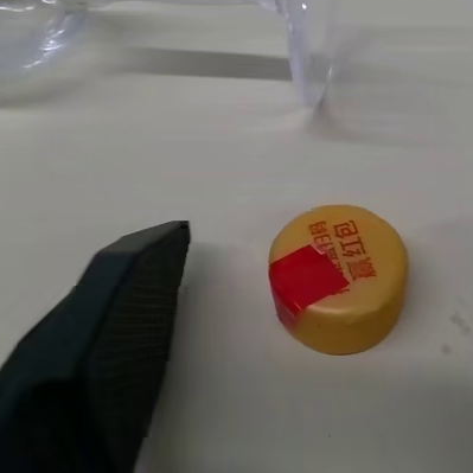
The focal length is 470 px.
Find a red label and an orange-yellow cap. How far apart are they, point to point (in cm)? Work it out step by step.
Red label: pixel (305, 276), depth ≈ 8.9 cm
Orange-yellow cap: pixel (339, 261), depth ≈ 9.1 cm
Offset across the image ≈ 0.7 cm
Depth offset = 9.1 - 8.9 = 0.2 cm
Distance = √(offset across the image² + depth offset²) = √(0.7² + 0.2²) = 0.7 cm
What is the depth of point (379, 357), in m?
0.095
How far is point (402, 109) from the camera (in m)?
0.145
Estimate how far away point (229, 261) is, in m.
0.108
